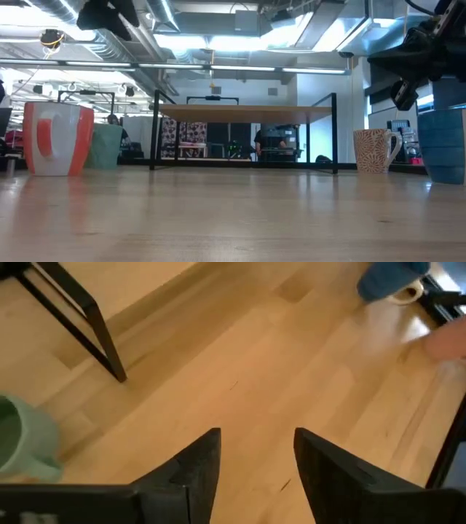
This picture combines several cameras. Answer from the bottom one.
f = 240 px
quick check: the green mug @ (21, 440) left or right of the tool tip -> left
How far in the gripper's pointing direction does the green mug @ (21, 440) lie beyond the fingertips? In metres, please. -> 0.078 m forward.
